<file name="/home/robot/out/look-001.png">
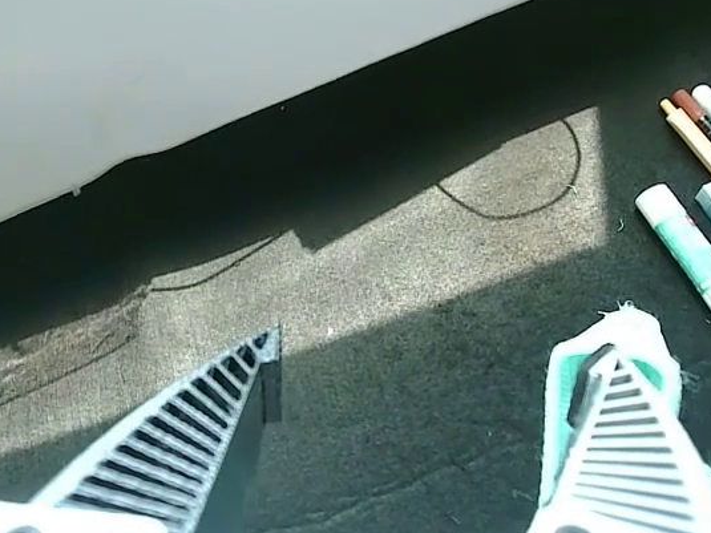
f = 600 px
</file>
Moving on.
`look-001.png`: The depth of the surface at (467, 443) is 13.7 inches.
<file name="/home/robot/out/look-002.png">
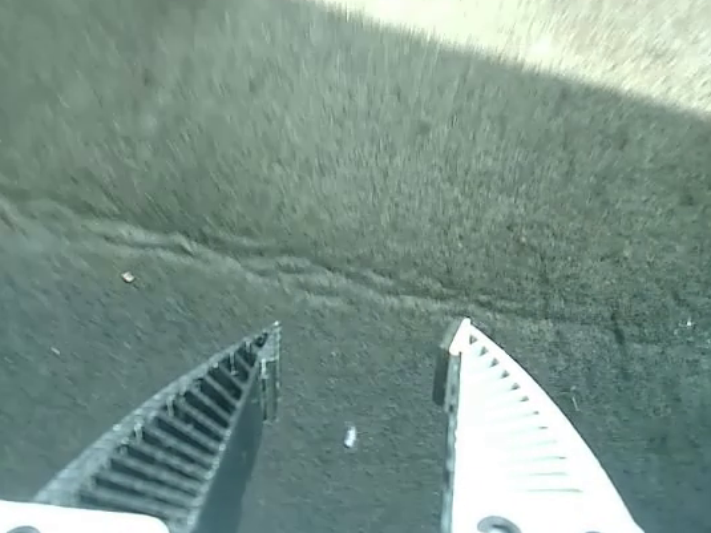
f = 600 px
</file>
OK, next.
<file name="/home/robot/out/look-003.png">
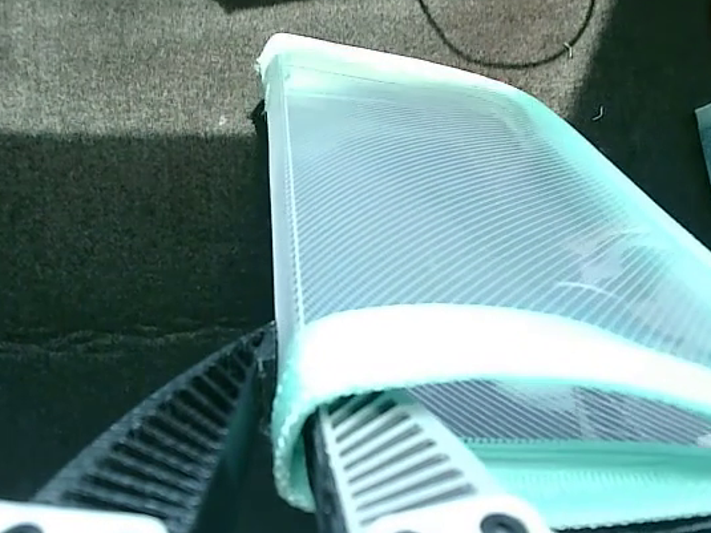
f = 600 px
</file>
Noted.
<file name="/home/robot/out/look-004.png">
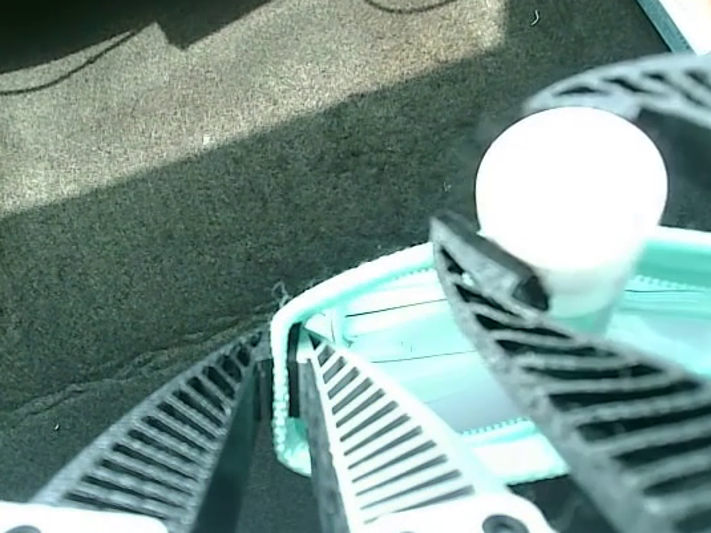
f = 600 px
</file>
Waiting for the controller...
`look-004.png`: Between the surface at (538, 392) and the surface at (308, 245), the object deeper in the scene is the surface at (308, 245).
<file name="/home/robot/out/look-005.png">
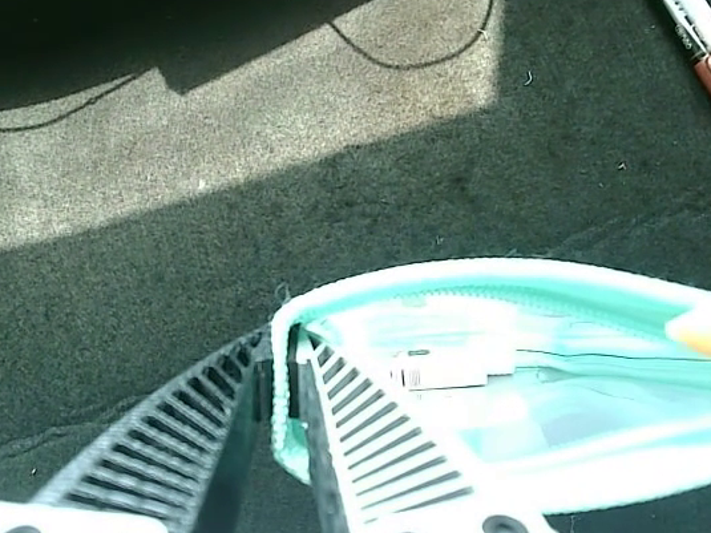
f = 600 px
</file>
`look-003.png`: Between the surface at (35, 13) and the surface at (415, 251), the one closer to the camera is the surface at (415, 251).
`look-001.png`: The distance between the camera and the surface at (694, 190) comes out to 14.9 inches.
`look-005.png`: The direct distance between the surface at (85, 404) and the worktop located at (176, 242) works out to 3.4 inches.
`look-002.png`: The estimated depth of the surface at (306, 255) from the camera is 8.1 inches.
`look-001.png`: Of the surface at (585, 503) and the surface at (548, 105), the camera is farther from the surface at (548, 105).
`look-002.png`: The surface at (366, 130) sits 8.4 inches from the camera.
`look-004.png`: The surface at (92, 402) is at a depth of 11.1 inches.
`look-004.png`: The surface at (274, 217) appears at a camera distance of 10.8 inches.
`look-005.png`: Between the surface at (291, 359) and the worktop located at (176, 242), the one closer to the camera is the surface at (291, 359).
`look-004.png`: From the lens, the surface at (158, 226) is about 10.7 inches away.
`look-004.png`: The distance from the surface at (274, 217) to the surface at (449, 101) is 3.7 inches.
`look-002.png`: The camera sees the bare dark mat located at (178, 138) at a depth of 8.1 inches.
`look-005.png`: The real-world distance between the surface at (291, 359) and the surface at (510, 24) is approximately 8.5 inches.
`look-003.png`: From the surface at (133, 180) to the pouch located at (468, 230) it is 7.0 inches.
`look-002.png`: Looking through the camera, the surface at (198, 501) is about 3.3 inches away.
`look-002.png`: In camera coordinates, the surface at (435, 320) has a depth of 8.2 inches.
